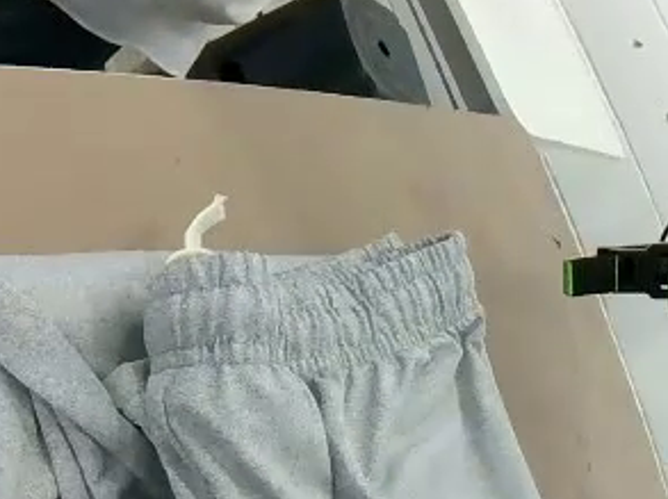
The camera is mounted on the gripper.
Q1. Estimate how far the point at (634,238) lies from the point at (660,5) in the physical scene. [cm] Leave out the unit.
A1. 50.8

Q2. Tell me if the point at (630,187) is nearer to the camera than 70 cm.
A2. Nope.

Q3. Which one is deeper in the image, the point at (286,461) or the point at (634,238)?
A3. point at (634,238)

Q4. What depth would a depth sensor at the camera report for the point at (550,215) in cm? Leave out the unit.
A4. 80.6

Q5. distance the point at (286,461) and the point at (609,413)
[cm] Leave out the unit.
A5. 54.1

